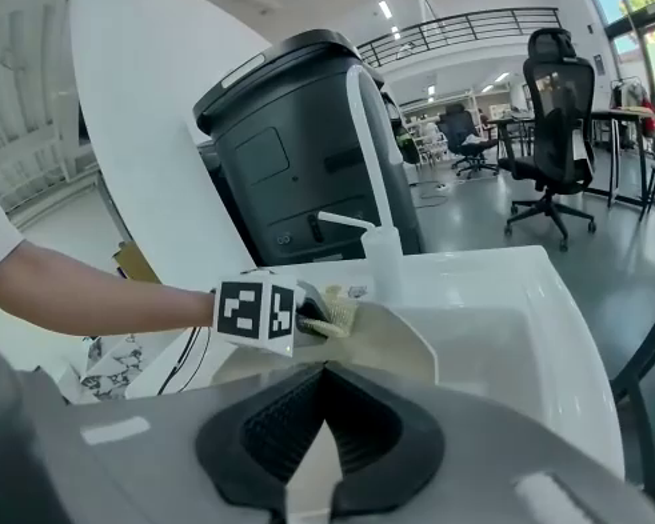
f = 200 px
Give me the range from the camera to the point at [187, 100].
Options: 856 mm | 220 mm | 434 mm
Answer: 434 mm
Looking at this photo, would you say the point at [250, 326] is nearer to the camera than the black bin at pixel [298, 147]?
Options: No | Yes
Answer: Yes
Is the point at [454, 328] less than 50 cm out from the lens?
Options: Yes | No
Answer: Yes
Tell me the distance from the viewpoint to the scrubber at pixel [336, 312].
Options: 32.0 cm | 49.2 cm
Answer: 32.0 cm
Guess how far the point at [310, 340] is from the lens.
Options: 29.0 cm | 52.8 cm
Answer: 29.0 cm
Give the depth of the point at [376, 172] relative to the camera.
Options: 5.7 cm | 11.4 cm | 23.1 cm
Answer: 23.1 cm
